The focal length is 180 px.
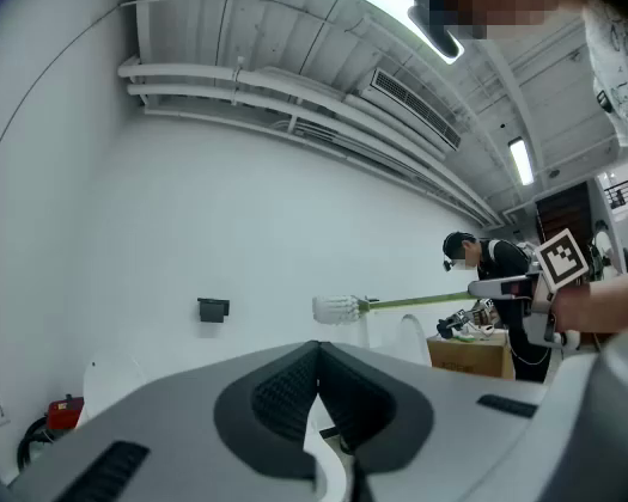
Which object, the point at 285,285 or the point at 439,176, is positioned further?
the point at 439,176

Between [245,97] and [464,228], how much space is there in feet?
12.657

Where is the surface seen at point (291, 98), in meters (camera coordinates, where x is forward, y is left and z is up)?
(1.246, 0.190, 1.274)

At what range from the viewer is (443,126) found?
1.382 metres

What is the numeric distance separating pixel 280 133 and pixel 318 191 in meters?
0.628

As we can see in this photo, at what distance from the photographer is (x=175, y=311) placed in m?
0.882

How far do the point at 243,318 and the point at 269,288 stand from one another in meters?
0.255

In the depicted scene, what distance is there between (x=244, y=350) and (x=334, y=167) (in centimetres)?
172.7

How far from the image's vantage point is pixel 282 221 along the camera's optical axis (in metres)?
1.319

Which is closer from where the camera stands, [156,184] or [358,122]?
[156,184]

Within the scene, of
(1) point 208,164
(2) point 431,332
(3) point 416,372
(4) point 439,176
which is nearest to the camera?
(3) point 416,372

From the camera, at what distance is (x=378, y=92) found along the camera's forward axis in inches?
45.54

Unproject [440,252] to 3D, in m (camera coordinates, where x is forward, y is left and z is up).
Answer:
(2.170, -1.731, -0.017)

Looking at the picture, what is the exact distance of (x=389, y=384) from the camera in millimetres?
59

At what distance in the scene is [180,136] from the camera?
1.117 m

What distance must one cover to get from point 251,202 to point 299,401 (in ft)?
4.356

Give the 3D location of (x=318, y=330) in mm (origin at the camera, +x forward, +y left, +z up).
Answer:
(1221, -34, -570)

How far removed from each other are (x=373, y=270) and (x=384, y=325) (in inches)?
19.98

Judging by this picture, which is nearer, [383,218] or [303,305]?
[303,305]

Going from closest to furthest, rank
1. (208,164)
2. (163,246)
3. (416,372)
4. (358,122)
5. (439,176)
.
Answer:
(416,372) → (163,246) → (208,164) → (358,122) → (439,176)

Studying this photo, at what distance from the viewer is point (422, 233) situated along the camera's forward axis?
207.8cm

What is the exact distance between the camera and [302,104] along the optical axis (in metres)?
1.321

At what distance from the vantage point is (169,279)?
0.910 m
